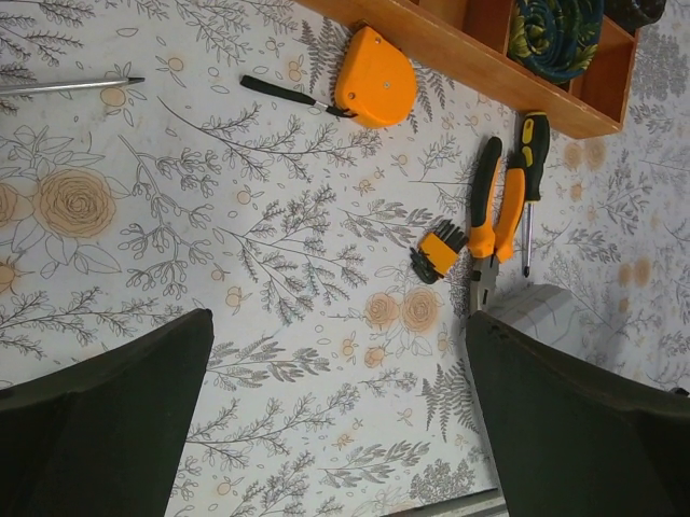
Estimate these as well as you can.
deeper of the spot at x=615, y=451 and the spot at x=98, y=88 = The spot at x=98, y=88.
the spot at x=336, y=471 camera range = 0.332 m.
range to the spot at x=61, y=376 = 0.086 m.
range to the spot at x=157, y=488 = 0.107 m.
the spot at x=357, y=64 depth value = 0.291 m.
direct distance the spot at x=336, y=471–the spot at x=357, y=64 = 0.308 m.
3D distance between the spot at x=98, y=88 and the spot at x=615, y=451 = 0.282 m.
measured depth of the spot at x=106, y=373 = 0.087 m.
